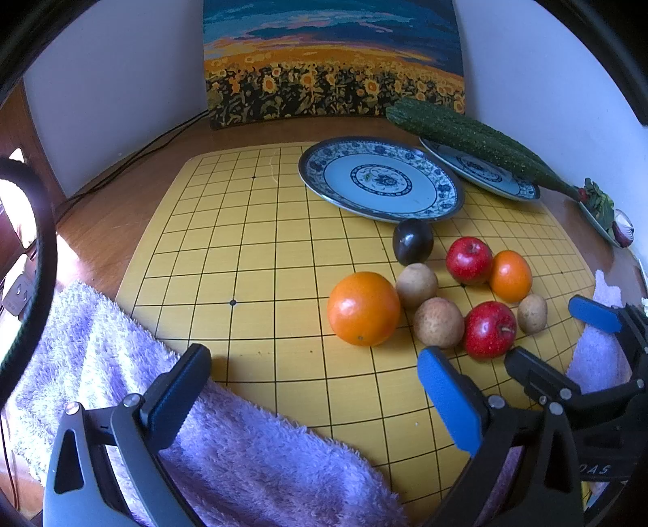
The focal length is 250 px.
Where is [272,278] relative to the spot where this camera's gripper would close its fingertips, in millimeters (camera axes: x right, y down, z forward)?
(-23, -33, 12)

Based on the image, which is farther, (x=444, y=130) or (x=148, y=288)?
(x=444, y=130)

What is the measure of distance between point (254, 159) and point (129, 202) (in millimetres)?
151

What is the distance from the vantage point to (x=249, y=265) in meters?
0.149

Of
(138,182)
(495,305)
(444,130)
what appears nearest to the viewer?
(495,305)

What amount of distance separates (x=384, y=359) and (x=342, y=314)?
0.116ft

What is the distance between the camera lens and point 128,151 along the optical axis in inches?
12.36

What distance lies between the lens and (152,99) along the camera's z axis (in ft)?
0.937

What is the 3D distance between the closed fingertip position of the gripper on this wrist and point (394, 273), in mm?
64

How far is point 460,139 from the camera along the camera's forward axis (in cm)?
21.3

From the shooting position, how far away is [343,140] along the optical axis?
235 millimetres

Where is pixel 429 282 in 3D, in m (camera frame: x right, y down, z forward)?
(0.059, 0.003, 0.116)

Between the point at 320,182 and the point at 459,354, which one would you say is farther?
the point at 320,182

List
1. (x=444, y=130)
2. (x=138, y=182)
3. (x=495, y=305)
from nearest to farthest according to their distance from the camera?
(x=495, y=305) < (x=444, y=130) < (x=138, y=182)

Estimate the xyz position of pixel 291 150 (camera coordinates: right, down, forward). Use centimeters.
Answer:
(-2.3, -14.0, 25.0)

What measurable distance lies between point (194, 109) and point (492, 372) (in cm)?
53.9

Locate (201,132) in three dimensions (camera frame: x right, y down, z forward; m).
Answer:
(-0.185, -0.238, 0.331)

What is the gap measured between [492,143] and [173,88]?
506mm

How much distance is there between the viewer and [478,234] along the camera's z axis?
6.67 inches

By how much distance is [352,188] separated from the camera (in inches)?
7.59

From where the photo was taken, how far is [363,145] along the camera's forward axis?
0.783 feet

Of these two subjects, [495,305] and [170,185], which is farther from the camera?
[170,185]

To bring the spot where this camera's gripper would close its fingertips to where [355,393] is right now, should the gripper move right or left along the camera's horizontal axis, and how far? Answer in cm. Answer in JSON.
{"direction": "right", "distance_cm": 2.0}

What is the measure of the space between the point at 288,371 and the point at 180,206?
17.1 cm

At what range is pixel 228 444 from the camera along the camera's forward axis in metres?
0.082

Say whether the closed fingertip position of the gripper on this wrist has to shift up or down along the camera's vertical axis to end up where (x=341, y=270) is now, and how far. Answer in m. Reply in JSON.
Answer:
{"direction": "up", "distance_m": 0.038}

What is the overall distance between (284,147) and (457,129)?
8.03 inches
